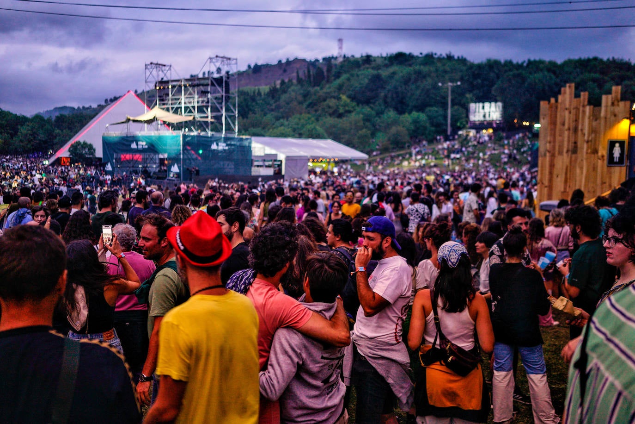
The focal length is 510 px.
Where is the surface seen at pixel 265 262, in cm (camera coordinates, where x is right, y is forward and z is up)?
(-27, 265, -26)

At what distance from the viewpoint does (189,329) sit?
188 centimetres

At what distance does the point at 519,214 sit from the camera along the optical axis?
7.04 meters

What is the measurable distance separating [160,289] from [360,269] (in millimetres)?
1301

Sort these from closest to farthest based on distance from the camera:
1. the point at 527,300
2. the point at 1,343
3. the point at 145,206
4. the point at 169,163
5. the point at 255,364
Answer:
the point at 1,343 < the point at 255,364 < the point at 527,300 < the point at 145,206 < the point at 169,163

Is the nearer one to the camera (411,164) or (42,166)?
(42,166)

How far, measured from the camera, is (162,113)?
94.9ft

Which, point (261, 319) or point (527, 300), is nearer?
point (261, 319)

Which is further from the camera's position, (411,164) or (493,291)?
(411,164)

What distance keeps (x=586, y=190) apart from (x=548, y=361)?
30.7ft

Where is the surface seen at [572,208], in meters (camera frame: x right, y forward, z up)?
(2.45, 4.87, 0.03)

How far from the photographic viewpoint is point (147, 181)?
2144 centimetres

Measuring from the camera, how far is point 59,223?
6777mm

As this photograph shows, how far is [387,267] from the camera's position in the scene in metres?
3.61

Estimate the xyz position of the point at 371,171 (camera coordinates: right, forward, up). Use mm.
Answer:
(4956, 46688, 3680)

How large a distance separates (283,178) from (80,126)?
65.5 feet

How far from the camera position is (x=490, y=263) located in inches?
203

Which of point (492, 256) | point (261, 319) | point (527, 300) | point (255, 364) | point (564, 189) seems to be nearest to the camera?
point (255, 364)

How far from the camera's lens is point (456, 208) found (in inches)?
453

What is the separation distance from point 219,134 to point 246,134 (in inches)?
1711

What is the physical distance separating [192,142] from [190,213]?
77.6ft

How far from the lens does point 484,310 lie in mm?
3447

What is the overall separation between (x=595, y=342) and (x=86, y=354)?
1.47m
